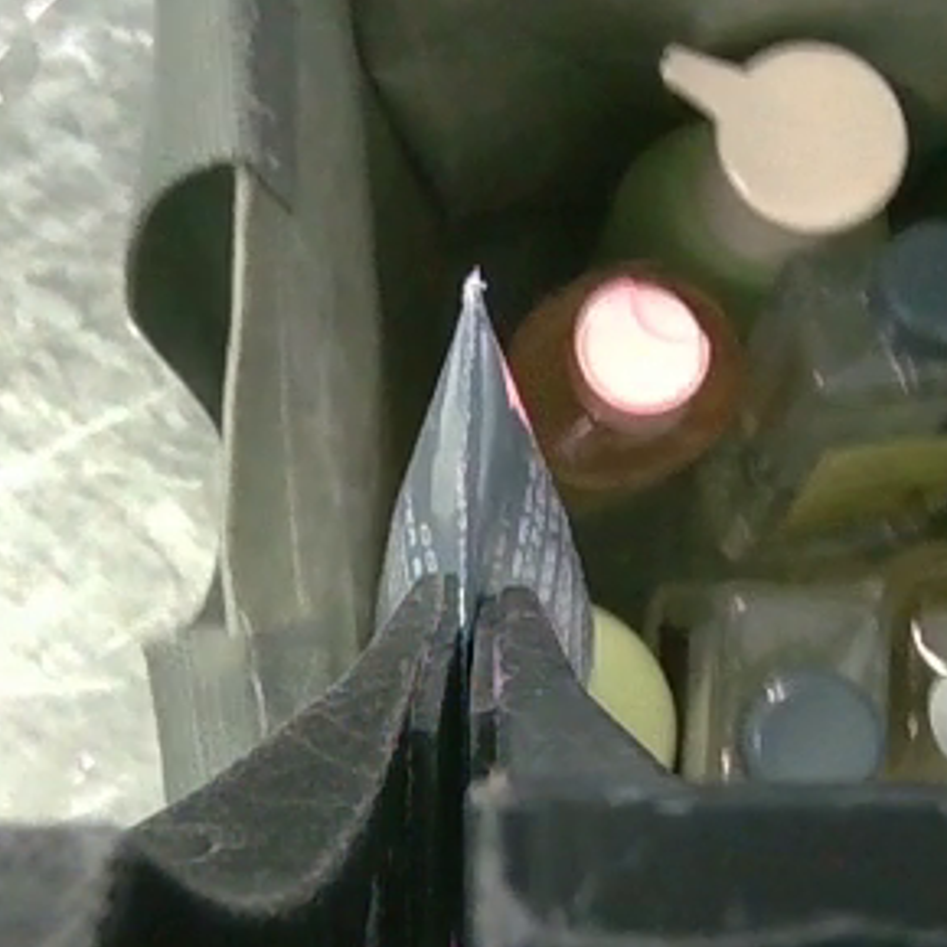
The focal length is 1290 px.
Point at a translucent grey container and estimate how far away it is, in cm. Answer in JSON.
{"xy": [478, 478], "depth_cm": 14.5}
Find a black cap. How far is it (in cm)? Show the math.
Position in the image: (938, 295)
Edge pixels: (945, 223), (945, 357)
Size in pixels = 357 - 223 = 134 px
Actual size: about 3.4 cm
Depth = focal length * actual size / size in pixels = 1290 * 3.4 / 134 = 32.7 cm
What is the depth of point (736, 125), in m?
0.323
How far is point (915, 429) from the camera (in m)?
0.361
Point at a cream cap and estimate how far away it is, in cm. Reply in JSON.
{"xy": [785, 138], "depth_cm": 32.3}
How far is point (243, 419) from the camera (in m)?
0.201
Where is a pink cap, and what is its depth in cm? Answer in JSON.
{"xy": [631, 354], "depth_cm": 29.5}
